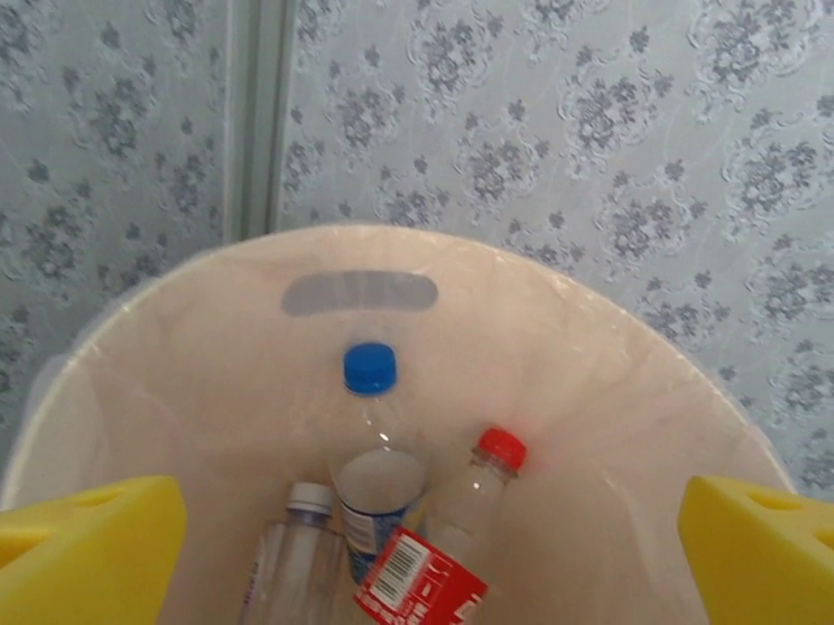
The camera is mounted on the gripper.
Q1. Trimming the image from the bottom edge upward, which of the blue-capped bottle at (x=378, y=458) or the red label at (x=415, y=585) stays visible longer?
A1. The blue-capped bottle

Q2. If the camera had to dodge the bin at (x=201, y=384), which way should it dodge, right or left?
A2. Right

